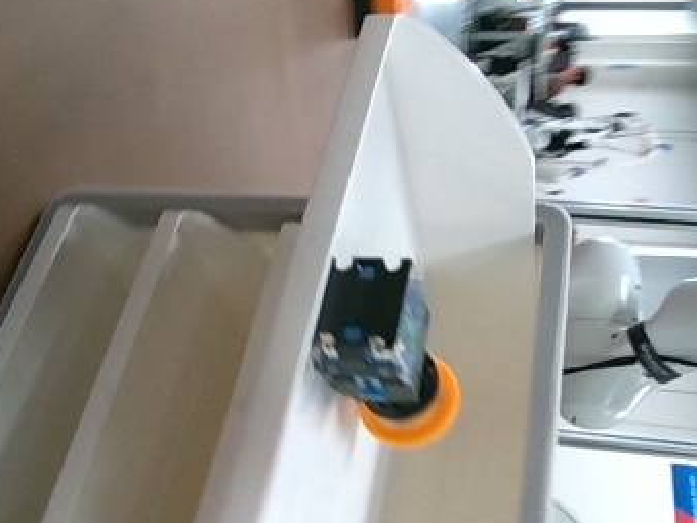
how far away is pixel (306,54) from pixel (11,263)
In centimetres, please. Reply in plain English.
The direct distance between pixel (11,263) and pixel (306,54) works out to 53.7 centimetres.
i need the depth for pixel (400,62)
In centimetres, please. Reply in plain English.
The distance between the lens and pixel (400,62) is 32.1 centimetres.
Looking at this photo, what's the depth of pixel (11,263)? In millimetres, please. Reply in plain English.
Relative to the camera, pixel (11,263) sits at a depth of 425 millimetres.
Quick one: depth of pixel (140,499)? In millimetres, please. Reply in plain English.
Pixel (140,499) lies at roughly 369 millimetres from the camera.
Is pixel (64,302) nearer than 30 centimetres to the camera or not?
No
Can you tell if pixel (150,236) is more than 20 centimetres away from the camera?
Yes
